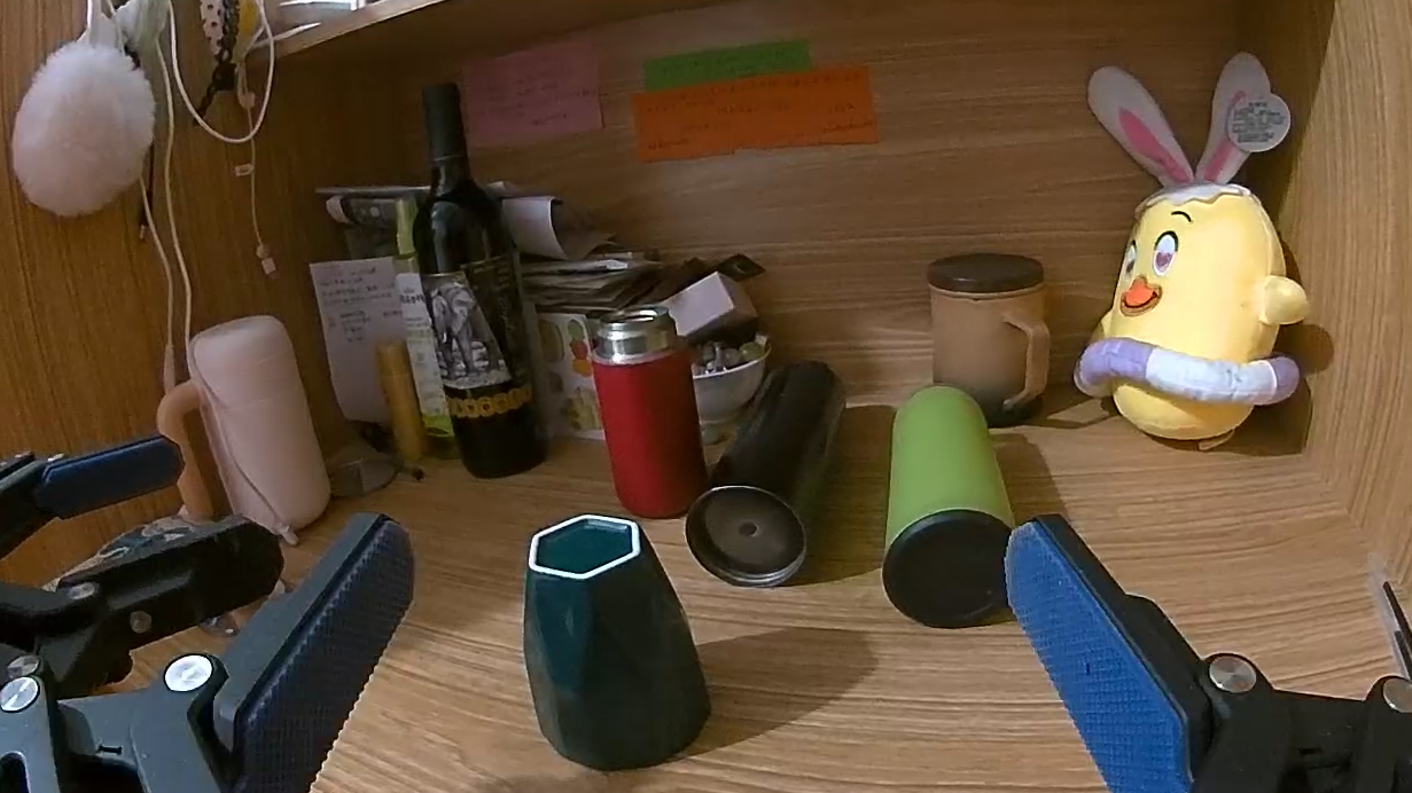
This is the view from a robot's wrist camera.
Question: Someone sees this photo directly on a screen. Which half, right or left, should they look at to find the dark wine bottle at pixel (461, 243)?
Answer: left

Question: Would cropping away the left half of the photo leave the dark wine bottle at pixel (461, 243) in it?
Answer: no

